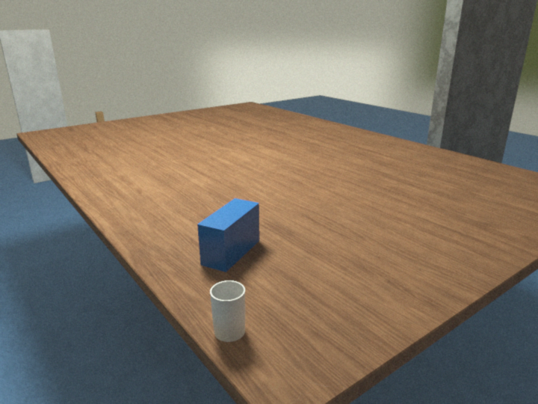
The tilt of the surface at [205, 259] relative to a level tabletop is 90 deg.
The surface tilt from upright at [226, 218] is 90 deg.
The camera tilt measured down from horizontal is 23 deg.
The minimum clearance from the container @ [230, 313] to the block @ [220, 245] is 6 in.
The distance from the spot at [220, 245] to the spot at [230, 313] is 8 in.
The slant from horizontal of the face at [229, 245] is 90 deg.
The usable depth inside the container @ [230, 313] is 3 in.
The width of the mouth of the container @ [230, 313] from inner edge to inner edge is 2 in.
